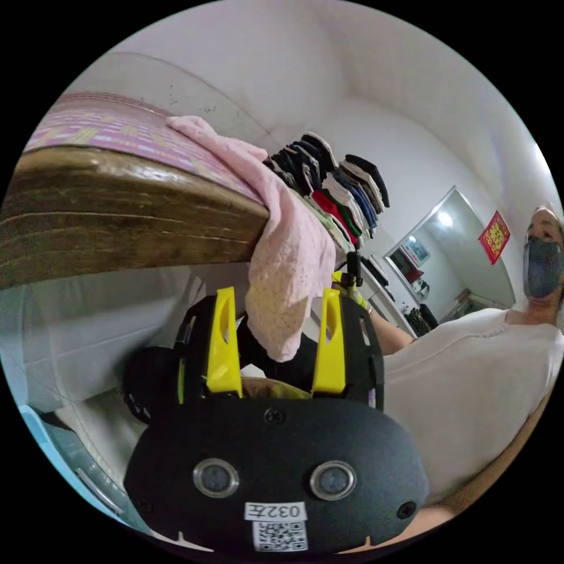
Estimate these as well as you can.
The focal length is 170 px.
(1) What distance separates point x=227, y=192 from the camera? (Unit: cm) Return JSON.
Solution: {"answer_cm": 9}
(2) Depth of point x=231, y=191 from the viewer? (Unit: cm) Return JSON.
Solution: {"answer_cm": 10}
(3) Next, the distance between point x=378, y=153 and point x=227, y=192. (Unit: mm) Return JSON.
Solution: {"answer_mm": 2123}
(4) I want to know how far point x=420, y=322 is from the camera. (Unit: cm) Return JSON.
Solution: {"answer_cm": 113}
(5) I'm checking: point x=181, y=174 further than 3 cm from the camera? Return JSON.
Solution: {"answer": true}
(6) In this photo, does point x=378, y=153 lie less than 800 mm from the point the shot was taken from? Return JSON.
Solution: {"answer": false}
